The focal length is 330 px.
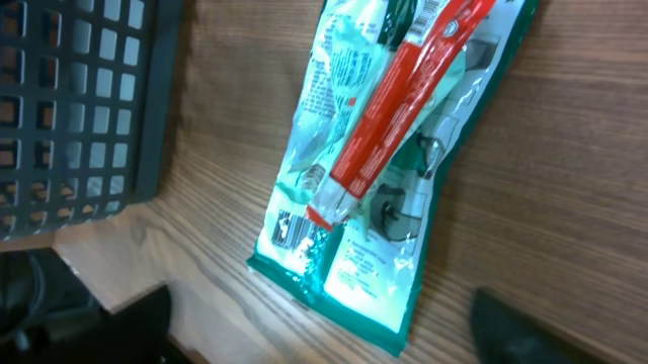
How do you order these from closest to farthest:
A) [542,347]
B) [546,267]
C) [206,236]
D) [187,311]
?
1. [542,347]
2. [546,267]
3. [206,236]
4. [187,311]

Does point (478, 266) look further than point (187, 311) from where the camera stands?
No

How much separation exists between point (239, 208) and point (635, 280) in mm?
284

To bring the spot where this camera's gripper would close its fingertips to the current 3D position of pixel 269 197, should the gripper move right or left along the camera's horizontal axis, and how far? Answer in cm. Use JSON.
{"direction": "left", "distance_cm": 4.6}

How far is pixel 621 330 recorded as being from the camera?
16.1 cm

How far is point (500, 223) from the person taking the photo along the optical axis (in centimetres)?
19.0

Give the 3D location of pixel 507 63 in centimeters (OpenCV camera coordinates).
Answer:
(10.3, -6.5, 18.0)

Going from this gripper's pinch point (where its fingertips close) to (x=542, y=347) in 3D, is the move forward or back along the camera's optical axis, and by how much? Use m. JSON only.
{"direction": "back", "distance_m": 0.033}

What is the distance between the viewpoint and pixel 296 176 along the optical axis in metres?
0.22

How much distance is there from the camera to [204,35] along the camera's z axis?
1.130 feet

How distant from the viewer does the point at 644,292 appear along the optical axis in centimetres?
15.6

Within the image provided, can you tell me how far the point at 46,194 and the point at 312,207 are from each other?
0.896ft

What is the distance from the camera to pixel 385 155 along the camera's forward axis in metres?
0.17

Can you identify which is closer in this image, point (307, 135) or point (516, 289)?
point (516, 289)

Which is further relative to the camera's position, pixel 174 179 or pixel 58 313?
pixel 58 313

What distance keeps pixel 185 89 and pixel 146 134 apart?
69mm

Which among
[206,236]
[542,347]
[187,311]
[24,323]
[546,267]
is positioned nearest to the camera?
[542,347]

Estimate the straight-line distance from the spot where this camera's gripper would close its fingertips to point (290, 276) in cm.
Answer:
17.7

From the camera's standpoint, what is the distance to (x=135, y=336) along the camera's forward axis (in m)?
0.07

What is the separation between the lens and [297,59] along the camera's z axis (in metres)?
0.27

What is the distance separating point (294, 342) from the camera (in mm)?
285

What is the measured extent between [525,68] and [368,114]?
0.302 feet

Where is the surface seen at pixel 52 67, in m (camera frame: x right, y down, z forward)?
(-0.229, -0.098, 0.277)

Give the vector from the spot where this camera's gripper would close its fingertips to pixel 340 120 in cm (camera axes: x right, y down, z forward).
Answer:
(1.2, -7.0, 9.7)

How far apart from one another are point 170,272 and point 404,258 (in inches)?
12.26

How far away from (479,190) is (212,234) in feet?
0.86

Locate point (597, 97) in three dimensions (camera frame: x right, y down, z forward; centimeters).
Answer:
(13.9, -4.2, 16.3)
